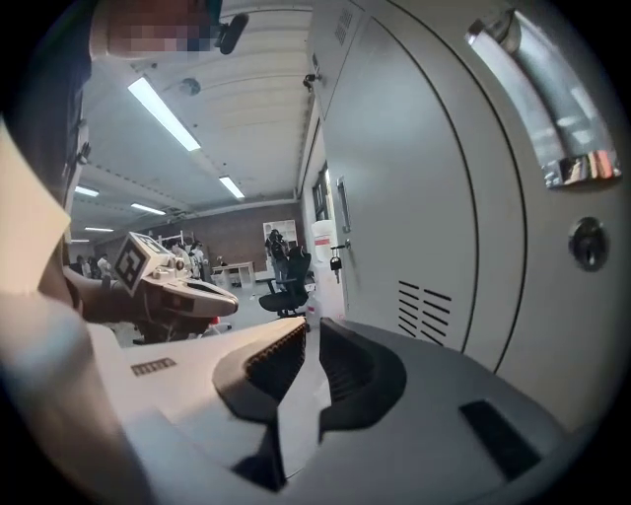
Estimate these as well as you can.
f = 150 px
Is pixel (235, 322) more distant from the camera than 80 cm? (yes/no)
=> yes
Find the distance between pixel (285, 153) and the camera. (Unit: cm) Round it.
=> roughly 257 cm
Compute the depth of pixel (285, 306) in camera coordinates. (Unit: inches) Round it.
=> roughly 68 in
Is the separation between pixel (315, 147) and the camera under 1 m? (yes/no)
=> no
